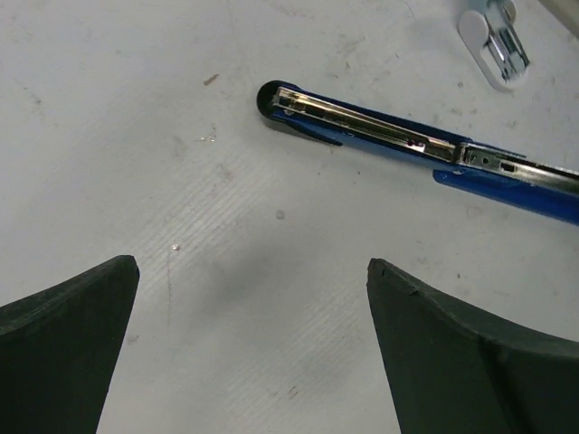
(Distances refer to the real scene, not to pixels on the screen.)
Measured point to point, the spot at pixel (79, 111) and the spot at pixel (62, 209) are 7.1cm apart.
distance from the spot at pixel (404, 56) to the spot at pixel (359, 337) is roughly 21.1cm
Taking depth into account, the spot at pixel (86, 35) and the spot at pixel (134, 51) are 3.7cm apart.
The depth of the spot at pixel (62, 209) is 26.7cm.
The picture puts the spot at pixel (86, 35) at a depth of 27.4cm.
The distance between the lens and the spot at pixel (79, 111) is 27.1cm.
